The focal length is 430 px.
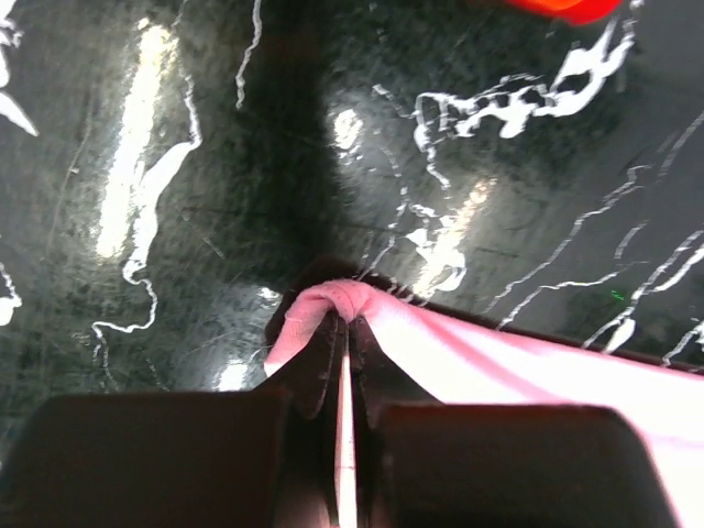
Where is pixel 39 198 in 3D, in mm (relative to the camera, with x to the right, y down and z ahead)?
(-83, -18, 112)

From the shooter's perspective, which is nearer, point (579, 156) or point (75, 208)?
point (75, 208)

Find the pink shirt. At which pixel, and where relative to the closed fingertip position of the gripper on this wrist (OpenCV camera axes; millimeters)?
[484, 358], offset (56, 18, 26)

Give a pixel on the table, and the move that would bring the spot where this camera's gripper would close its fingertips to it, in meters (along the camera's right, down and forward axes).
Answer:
[165,221], offset (-0.052, -0.033, -0.027)

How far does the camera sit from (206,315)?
142mm

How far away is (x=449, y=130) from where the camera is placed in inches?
4.90

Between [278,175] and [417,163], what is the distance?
1.61 inches

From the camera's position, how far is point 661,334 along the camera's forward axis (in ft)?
0.653

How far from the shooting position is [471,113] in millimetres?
123

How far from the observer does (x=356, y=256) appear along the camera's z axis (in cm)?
14.2

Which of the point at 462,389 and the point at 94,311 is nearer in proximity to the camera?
the point at 94,311

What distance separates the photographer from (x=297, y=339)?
0.483 ft

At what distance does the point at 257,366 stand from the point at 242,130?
87 mm

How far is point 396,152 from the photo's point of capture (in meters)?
0.125

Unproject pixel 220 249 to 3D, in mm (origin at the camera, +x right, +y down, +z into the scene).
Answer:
(-41, -6, 131)

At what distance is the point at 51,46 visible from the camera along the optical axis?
0.095 m

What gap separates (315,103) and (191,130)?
3.3 cm

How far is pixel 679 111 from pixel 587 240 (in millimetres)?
49

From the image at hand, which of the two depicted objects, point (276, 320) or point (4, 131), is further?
point (276, 320)
